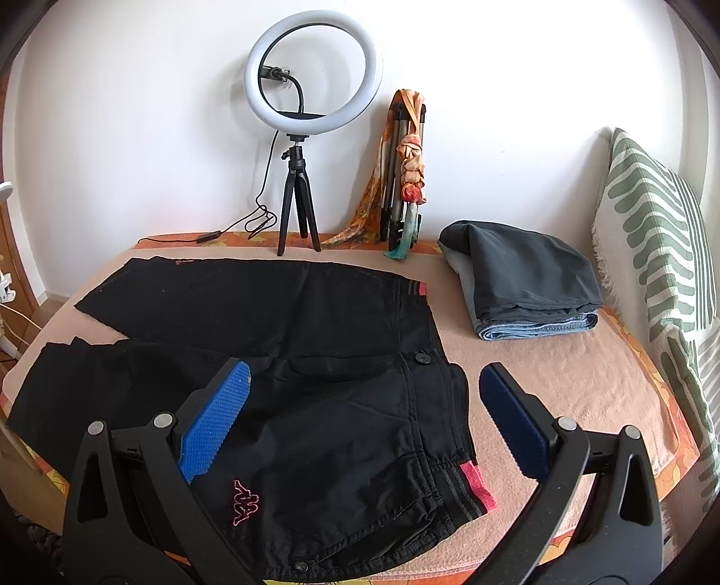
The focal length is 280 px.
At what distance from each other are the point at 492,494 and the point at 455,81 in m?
0.664

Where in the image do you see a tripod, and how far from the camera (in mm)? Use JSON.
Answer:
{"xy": [311, 72], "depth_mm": 433}

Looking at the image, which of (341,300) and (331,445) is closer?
(331,445)

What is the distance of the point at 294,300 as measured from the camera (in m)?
0.394

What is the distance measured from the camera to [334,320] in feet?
1.171

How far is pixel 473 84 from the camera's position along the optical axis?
1.416 feet

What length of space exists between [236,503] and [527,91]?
32.13 inches

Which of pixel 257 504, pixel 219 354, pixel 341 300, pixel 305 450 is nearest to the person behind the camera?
pixel 257 504

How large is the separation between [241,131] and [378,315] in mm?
492

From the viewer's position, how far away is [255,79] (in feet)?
1.229

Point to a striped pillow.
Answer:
(653,252)

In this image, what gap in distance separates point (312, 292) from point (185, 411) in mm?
341

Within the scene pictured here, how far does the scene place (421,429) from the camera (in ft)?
0.745

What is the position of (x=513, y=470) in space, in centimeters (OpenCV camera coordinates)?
(14.4, 17.7, 18.9)

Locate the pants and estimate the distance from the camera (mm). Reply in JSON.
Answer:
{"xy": [279, 315], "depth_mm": 362}

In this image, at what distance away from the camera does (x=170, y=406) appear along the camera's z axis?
0.706 ft

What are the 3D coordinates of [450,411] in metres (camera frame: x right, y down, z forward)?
(0.085, 0.122, 0.237)

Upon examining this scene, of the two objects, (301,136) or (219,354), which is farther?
(301,136)

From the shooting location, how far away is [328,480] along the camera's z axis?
0.605 ft

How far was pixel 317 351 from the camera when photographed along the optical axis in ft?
0.993
